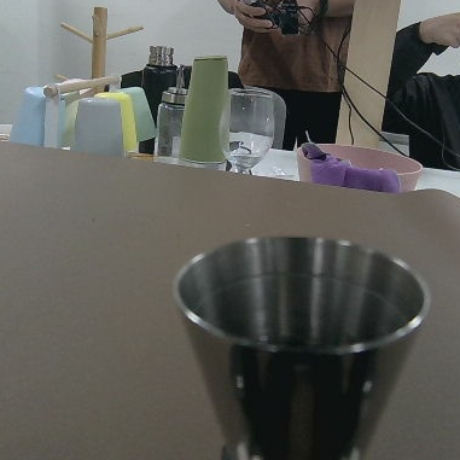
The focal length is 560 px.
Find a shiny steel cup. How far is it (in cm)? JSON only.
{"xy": [303, 326], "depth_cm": 12.9}
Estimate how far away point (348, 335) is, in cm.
12.5
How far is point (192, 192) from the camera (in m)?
0.597
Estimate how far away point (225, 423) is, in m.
0.115
